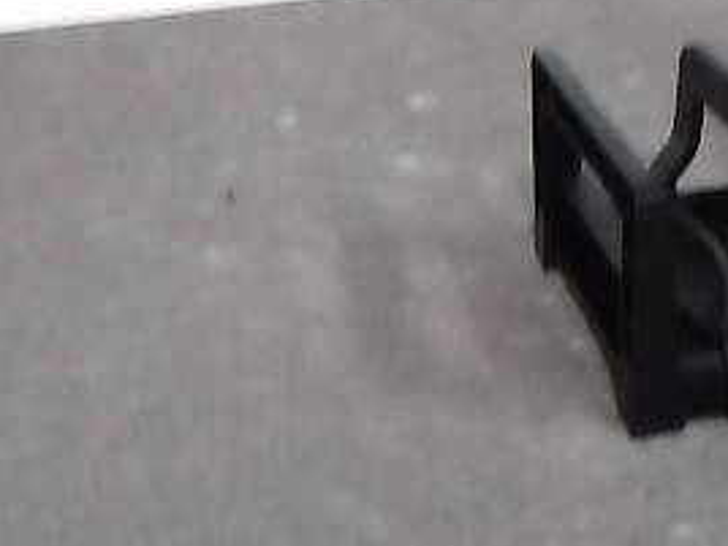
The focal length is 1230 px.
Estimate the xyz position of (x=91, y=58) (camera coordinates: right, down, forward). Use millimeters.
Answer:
(-149, -117, 701)

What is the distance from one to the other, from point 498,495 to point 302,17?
458mm

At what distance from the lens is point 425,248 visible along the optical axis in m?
0.469

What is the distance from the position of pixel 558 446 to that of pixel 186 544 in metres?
0.108

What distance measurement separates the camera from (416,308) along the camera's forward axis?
0.430m

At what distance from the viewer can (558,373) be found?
38.7 cm

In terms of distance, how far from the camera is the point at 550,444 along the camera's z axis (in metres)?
0.354

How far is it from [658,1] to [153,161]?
1.031 ft

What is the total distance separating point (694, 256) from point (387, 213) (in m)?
0.141

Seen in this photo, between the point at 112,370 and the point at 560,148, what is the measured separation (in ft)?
0.548

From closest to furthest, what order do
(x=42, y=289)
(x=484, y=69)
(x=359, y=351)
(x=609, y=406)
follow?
(x=609, y=406), (x=359, y=351), (x=42, y=289), (x=484, y=69)

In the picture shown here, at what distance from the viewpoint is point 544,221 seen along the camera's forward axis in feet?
1.449

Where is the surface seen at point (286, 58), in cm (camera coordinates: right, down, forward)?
(-4.1, -11.5, 67.8)

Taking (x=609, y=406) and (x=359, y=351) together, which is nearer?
(x=609, y=406)

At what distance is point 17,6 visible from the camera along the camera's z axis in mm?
768

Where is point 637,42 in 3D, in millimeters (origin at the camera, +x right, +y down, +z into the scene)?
(144, -122, 652)

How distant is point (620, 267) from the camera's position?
36.6 cm

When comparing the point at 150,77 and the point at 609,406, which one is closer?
the point at 609,406

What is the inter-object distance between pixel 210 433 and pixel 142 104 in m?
0.294

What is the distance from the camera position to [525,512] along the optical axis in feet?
1.080

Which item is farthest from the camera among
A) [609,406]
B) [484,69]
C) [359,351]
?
[484,69]

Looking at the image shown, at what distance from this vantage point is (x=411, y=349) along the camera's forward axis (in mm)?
409

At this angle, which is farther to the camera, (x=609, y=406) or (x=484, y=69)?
(x=484, y=69)
